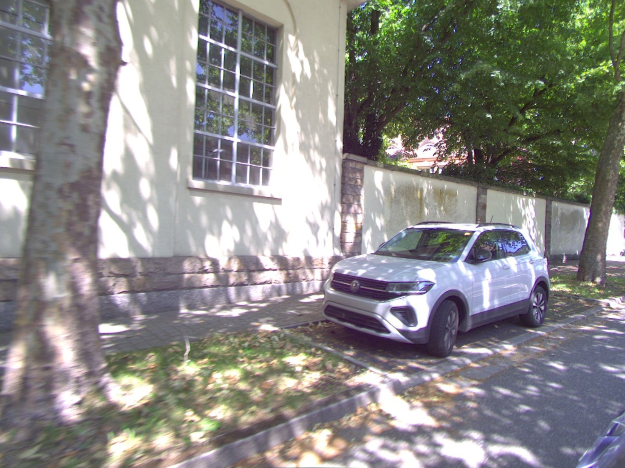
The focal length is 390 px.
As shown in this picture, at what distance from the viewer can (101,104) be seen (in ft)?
9.17

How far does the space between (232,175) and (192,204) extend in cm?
103

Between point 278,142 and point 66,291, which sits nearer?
point 66,291

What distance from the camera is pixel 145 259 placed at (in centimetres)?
596

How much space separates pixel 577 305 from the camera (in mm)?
7818

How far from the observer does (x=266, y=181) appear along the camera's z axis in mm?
8084

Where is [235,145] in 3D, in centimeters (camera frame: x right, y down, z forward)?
(-145, -160, 725)

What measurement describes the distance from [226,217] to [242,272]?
1007 mm

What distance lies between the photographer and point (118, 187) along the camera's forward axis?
5.75m

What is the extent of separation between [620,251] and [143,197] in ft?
83.8

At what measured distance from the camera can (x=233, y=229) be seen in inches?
279

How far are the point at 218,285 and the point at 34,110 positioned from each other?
12.1 ft

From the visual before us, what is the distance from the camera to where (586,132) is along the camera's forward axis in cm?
1609

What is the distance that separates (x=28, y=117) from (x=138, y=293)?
283 cm

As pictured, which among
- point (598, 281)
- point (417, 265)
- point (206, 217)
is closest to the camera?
point (417, 265)

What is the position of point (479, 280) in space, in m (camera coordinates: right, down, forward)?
(2.10, 0.56, 4.87)

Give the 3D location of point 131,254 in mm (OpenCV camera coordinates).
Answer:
(-2735, 305, 5878)

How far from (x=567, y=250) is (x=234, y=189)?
54.1 ft

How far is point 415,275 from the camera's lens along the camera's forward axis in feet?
14.4

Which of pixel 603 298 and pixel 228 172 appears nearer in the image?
pixel 228 172

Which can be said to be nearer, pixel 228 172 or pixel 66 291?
pixel 66 291

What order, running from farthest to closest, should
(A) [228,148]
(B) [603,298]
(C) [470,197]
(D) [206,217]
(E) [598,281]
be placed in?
1. (C) [470,197]
2. (E) [598,281]
3. (B) [603,298]
4. (A) [228,148]
5. (D) [206,217]

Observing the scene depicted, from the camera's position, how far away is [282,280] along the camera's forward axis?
25.2 feet
